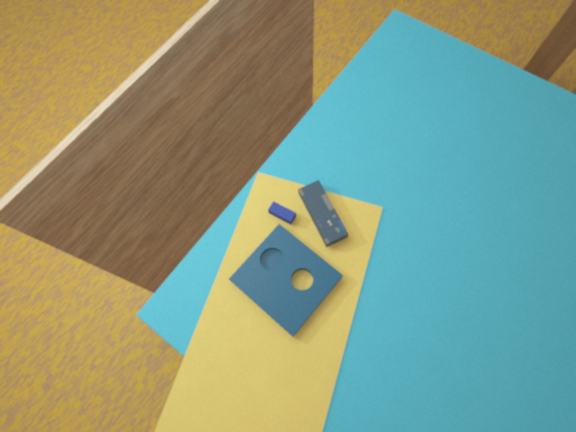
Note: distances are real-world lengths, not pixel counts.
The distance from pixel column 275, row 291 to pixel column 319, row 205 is 21.6 cm.
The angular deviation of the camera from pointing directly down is 21 deg.
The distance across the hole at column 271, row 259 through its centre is 5.3 cm.
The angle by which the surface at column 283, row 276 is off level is 0 deg.
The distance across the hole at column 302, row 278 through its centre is 4.8 cm.
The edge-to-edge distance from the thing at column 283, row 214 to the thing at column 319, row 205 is 2.9 cm.
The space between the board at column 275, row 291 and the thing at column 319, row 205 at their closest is 3.0 cm.
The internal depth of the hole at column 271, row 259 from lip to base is 1.1 cm.
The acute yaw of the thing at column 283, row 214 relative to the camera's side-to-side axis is 30 deg.
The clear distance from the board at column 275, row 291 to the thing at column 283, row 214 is 1.5 cm.
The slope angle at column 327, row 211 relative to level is 0 deg.
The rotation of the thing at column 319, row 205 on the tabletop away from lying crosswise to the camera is 65 deg.
